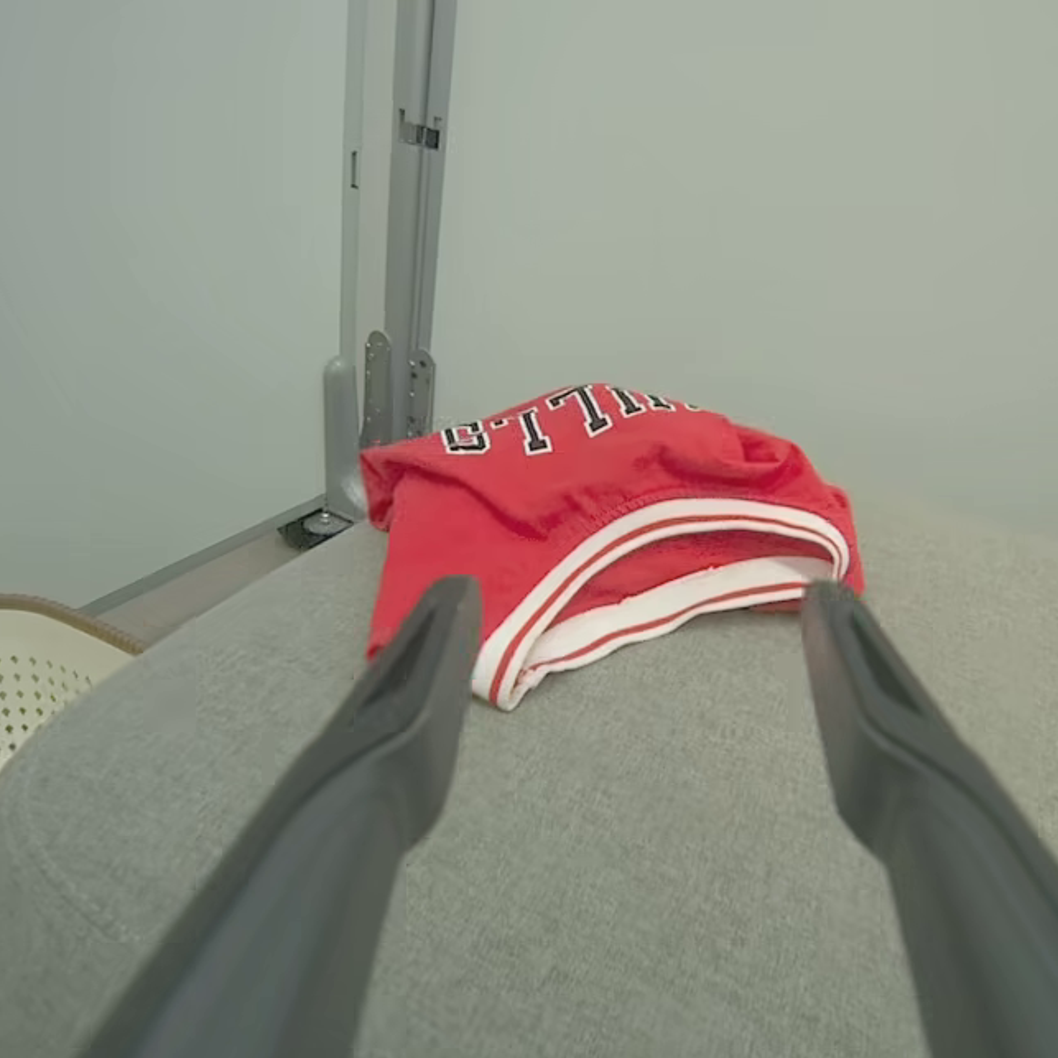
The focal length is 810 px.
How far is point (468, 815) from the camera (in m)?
0.26
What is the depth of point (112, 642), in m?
0.59
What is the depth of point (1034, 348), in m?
0.75
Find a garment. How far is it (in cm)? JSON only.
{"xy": [635, 515], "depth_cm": 35.3}
